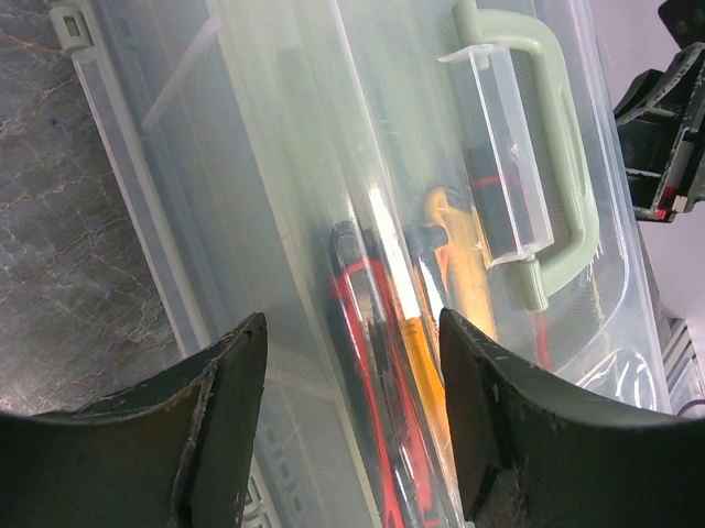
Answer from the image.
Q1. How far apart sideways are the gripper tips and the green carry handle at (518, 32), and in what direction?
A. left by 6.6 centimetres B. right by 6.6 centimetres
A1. B

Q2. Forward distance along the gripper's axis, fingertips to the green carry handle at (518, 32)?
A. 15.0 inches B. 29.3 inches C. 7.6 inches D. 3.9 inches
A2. D

